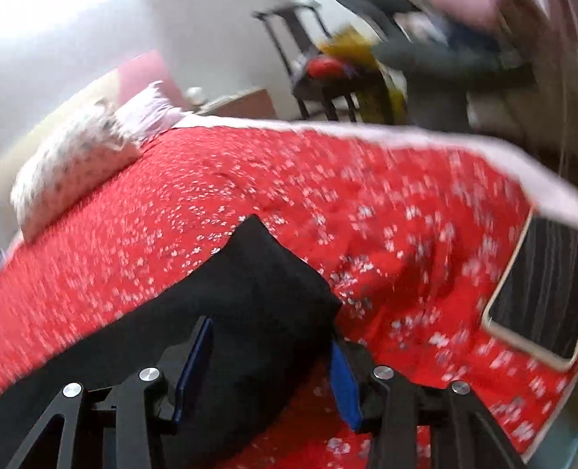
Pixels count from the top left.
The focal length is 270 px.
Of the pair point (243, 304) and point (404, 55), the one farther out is point (404, 55).
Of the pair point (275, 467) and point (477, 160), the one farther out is point (477, 160).
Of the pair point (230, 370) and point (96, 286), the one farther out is point (96, 286).
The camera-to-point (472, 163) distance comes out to 21.3 cm.
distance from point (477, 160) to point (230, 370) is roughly 27.8 cm
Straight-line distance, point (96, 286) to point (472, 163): 48.8 cm.
